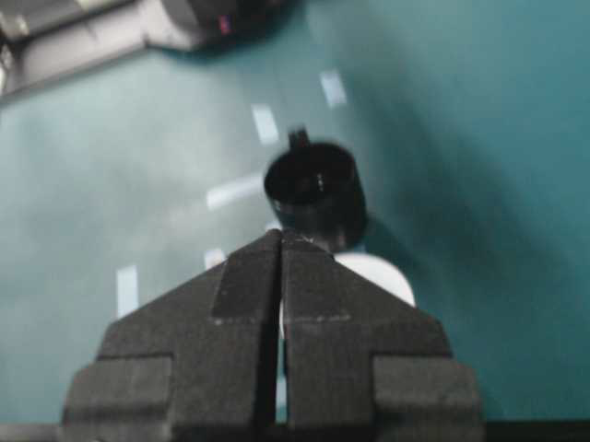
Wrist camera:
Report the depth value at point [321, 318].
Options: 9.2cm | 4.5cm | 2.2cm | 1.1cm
9.2cm
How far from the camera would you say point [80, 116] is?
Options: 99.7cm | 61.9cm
61.9cm
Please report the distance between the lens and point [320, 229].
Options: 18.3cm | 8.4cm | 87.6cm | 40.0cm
40.0cm
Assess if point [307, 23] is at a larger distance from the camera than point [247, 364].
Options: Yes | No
Yes
